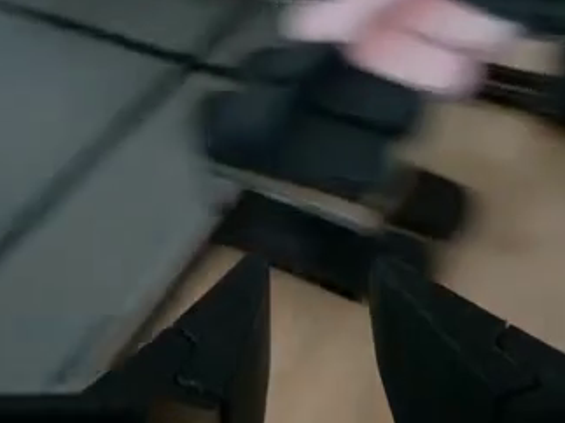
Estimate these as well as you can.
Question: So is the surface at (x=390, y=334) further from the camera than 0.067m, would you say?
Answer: Yep.

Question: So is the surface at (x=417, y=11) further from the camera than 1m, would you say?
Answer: Nope.

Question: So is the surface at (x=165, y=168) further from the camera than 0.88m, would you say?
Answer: Yep.

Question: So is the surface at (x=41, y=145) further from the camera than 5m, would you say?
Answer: Nope.

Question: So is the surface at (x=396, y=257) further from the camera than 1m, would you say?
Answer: Nope.

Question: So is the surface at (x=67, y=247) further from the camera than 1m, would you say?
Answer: Yep.

